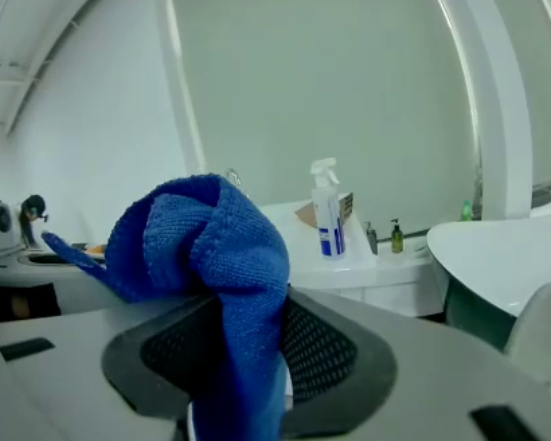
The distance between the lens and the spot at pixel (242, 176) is 112.5 cm.
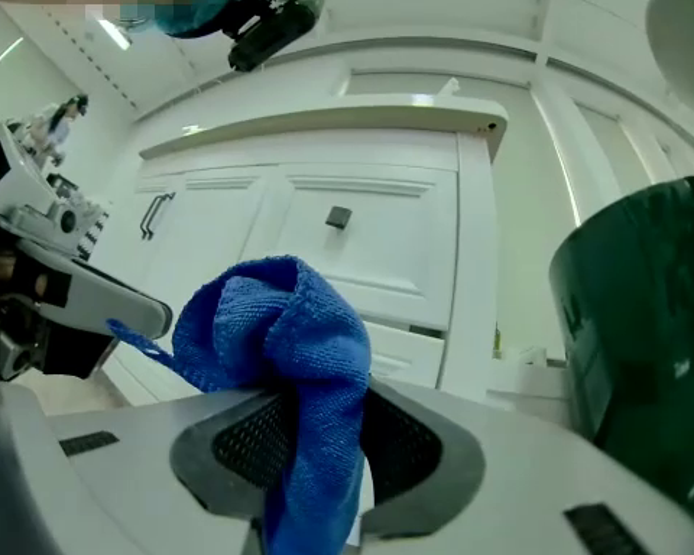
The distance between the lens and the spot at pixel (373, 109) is 31.1 cm.
